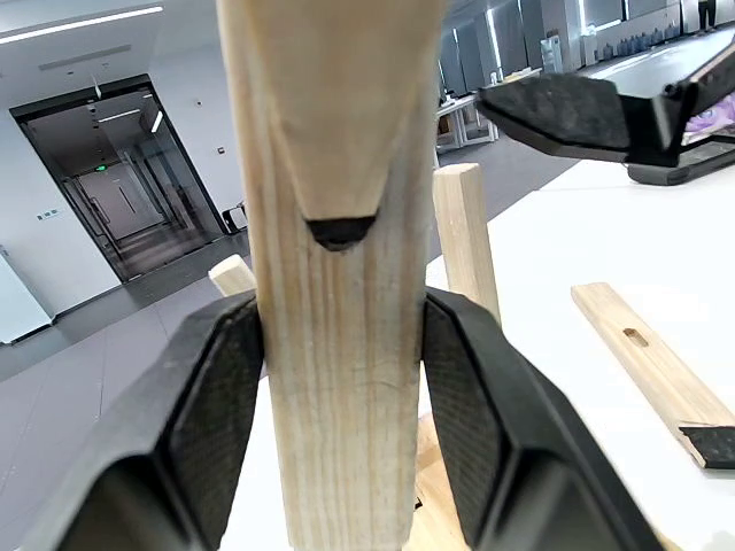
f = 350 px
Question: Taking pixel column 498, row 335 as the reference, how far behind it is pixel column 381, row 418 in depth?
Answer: ~2.6 cm

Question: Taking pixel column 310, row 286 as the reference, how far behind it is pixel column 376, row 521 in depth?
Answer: ~2.9 cm

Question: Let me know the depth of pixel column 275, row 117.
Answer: ~6.2 cm

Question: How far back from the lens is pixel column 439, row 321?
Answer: ~7.8 cm

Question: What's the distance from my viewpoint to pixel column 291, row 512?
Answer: ~10.7 cm

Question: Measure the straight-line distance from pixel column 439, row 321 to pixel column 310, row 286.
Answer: ~3.0 cm

